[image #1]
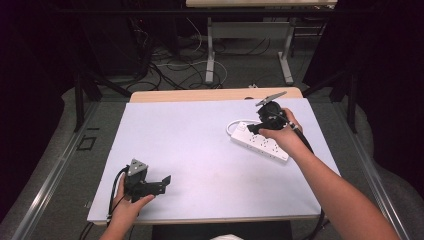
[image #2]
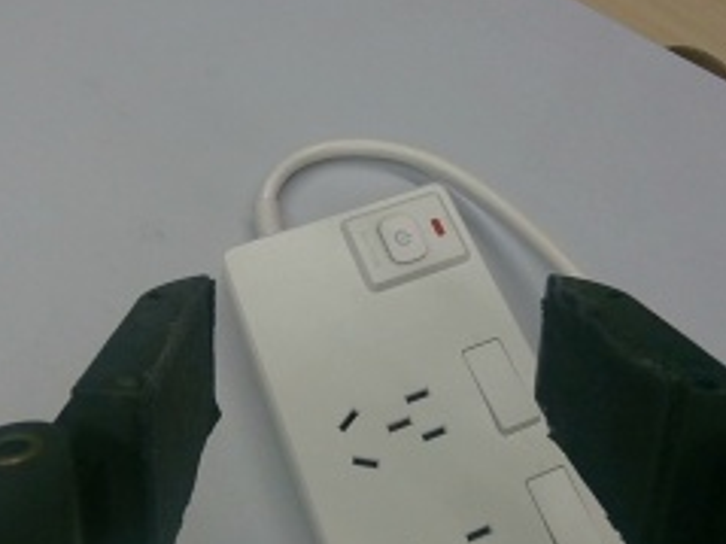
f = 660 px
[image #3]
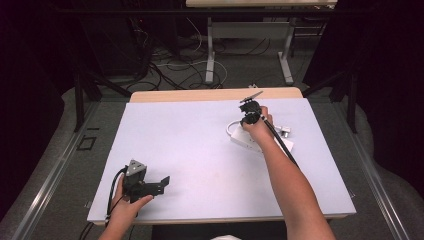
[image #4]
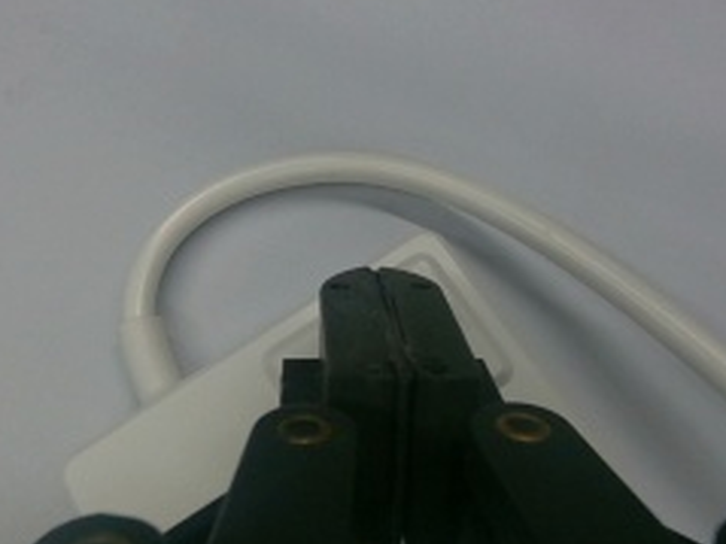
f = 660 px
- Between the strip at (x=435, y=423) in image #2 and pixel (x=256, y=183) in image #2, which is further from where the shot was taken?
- pixel (x=256, y=183) in image #2
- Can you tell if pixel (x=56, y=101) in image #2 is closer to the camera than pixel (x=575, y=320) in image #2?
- no
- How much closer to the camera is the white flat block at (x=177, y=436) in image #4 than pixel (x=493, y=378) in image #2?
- 4 inches
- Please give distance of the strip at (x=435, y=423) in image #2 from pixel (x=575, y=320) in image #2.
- around 5 inches
